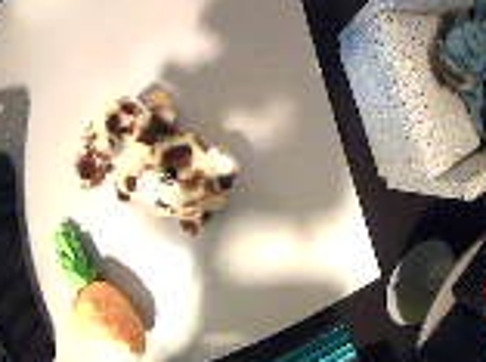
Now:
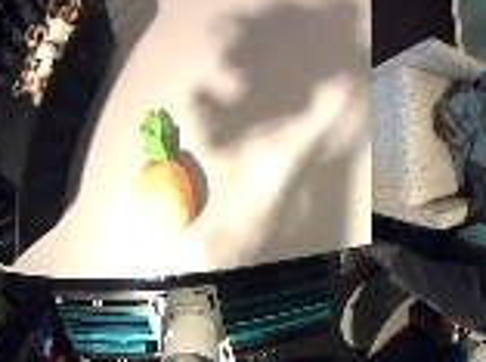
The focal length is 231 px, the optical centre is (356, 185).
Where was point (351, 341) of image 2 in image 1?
[401, 320]
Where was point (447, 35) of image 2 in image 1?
out of view
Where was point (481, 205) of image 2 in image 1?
out of view
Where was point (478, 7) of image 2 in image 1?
out of view
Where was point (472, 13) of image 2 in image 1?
out of view
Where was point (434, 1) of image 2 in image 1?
out of view
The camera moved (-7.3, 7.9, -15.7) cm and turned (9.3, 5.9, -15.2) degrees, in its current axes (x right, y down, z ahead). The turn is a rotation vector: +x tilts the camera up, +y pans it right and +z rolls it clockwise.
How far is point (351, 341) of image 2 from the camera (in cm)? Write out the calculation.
In image 1: (401, 320)
Lens distortion: too large to triangulate
Depth ≈ 139.1 cm
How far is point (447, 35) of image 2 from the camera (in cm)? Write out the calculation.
In image 1: out of view, so can't triangulate
Depth ≈ 184.9 cm
